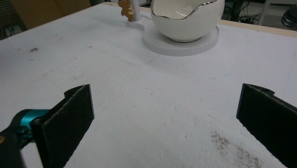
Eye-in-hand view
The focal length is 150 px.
i need the depth for the table seen at (x=140, y=91)
234 mm
point (x=218, y=7) or point (x=237, y=149) nearer to camera
Point (x=237, y=149)
Find the depth of point (x=248, y=108).
85 mm
how far is point (x=205, y=116) from the table seen at (x=140, y=91) in real life
99 mm
what depth is point (x=70, y=70) at
299 mm
